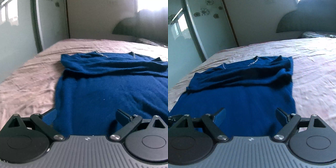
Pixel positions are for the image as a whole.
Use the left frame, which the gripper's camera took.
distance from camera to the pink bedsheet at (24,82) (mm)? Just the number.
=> 267
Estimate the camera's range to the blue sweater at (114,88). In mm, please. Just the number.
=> 217
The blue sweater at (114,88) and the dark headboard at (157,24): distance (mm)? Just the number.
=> 1734
